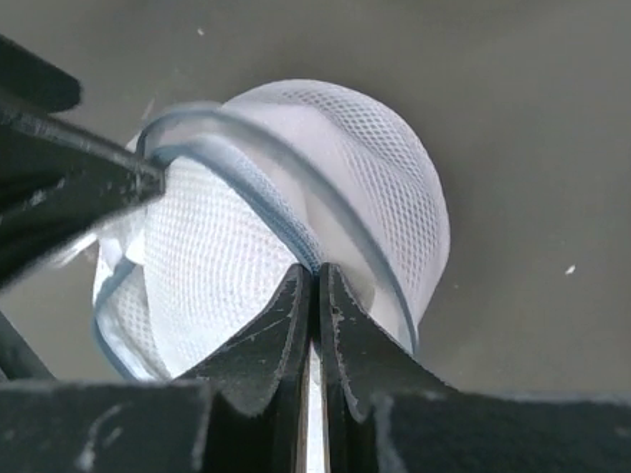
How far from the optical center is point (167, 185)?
212 mm

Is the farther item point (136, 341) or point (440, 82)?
point (440, 82)

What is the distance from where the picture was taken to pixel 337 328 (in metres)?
0.099

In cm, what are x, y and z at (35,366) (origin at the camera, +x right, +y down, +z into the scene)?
(-19.1, 8.8, 39.3)

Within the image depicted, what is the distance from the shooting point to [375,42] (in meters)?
0.344

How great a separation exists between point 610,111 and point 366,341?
1.010ft

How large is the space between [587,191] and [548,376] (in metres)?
0.116

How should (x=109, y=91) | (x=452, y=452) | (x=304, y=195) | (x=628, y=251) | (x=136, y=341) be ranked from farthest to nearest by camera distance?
(x=109, y=91) → (x=628, y=251) → (x=136, y=341) → (x=304, y=195) → (x=452, y=452)

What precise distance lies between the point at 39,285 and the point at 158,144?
0.225 metres

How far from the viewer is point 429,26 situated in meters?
0.340

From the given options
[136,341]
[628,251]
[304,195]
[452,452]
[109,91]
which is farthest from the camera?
[109,91]

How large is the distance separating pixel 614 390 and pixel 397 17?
266 millimetres

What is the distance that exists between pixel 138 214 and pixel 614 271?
278 millimetres

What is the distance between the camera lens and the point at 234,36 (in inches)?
13.96

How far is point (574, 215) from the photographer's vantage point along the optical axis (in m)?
0.339

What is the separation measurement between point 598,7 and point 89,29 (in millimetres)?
325

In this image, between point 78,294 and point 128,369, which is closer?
point 128,369

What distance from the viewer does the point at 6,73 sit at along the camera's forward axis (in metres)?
0.228

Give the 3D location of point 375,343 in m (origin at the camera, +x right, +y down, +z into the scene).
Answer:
(0.010, 0.017, 0.093)

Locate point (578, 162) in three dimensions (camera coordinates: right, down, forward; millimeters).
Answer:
(161, -45, 336)

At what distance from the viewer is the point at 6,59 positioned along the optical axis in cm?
22.6

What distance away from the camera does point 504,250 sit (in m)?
0.345

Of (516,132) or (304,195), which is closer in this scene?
(304,195)
